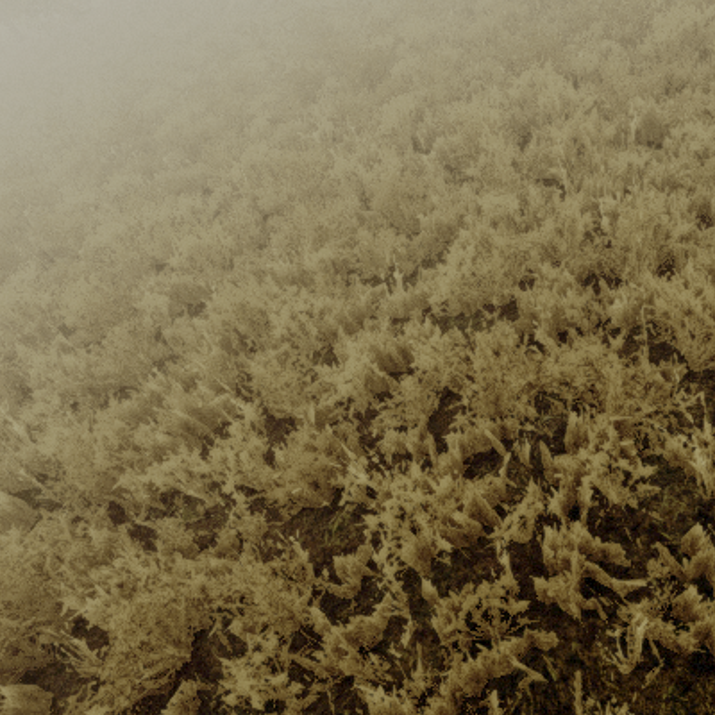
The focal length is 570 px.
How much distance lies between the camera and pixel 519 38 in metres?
7.22

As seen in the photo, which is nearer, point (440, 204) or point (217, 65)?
point (440, 204)

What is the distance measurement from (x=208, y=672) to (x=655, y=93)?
6243 millimetres

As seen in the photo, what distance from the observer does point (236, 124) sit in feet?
30.3

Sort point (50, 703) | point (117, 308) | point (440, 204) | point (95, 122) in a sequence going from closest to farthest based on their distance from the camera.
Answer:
1. point (50, 703)
2. point (440, 204)
3. point (117, 308)
4. point (95, 122)

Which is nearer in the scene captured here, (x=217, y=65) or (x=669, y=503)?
(x=669, y=503)

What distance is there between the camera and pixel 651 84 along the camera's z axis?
5.36 meters

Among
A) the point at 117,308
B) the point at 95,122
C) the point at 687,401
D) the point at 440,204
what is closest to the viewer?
the point at 687,401

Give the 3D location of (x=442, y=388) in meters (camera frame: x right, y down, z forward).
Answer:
(0.59, 0.20, 3.87)

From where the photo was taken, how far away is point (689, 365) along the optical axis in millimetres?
3506

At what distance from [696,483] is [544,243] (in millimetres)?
2157

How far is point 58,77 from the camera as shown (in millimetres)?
16444

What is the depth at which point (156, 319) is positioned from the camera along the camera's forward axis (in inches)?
236

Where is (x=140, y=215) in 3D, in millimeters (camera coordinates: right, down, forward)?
(-2594, -1772, 7291)

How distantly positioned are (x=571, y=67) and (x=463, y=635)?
249 inches

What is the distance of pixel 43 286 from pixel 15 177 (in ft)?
15.0

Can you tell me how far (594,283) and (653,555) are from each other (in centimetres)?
218

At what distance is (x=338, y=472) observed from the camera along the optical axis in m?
3.68

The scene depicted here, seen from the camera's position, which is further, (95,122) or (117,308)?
(95,122)

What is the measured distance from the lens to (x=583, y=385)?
137 inches

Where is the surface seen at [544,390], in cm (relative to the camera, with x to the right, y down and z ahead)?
(131, 22, 387)

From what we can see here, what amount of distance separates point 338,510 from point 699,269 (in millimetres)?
3005

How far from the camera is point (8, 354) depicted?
6.60 metres
